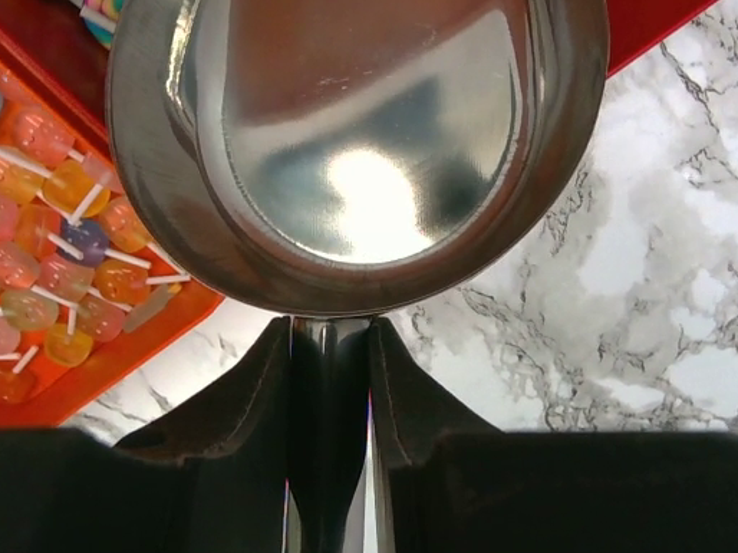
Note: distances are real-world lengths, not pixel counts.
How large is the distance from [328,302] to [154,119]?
0.159ft

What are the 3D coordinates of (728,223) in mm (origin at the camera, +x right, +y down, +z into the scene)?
(157, -23, 246)

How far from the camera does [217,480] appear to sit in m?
0.044

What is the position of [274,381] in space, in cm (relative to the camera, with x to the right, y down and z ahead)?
(-1.7, 1.8, 10.0)

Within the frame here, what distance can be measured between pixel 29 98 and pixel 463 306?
195 millimetres

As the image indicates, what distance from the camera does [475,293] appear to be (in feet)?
0.851

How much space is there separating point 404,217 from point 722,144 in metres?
0.182

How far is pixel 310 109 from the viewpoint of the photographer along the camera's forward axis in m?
0.105

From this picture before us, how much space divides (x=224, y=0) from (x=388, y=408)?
7.7cm

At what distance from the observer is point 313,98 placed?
105 mm

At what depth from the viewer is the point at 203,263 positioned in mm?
112

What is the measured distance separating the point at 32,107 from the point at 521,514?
223 mm

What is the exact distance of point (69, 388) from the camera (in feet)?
0.755

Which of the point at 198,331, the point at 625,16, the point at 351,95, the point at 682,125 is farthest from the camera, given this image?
the point at 198,331

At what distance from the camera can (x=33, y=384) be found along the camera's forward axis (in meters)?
0.254

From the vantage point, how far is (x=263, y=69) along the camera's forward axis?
0.102m

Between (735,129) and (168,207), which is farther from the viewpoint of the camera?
(735,129)

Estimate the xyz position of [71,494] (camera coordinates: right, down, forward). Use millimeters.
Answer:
(-17, 13, 33)

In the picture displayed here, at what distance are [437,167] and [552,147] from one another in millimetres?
25

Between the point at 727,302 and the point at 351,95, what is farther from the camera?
the point at 727,302

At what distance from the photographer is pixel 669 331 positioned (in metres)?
0.277

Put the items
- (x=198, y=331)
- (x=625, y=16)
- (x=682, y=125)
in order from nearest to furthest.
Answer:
(x=625, y=16) < (x=682, y=125) < (x=198, y=331)
